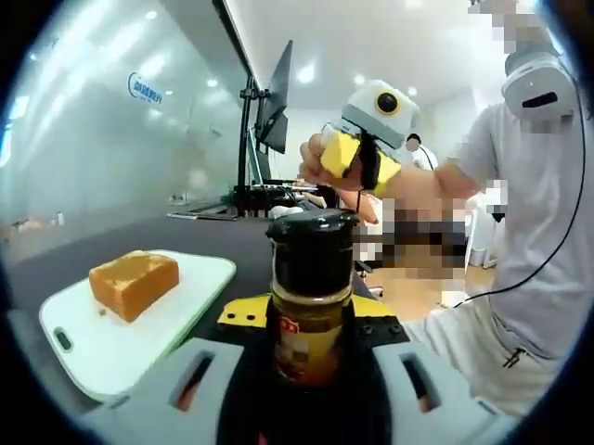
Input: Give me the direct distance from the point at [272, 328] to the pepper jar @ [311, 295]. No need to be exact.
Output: 3cm.
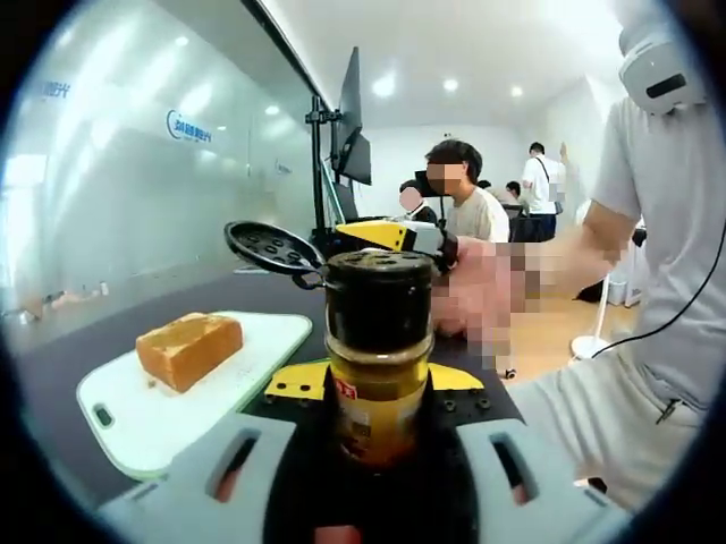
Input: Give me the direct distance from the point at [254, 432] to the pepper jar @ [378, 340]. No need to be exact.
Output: 5cm.
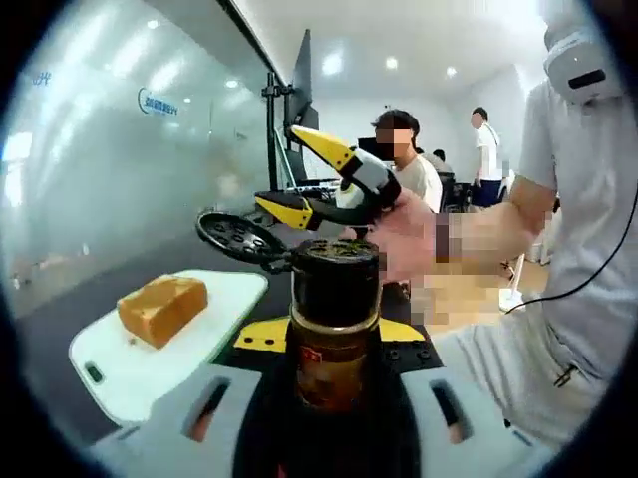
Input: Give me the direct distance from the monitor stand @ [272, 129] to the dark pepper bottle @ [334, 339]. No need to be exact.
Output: 97cm.
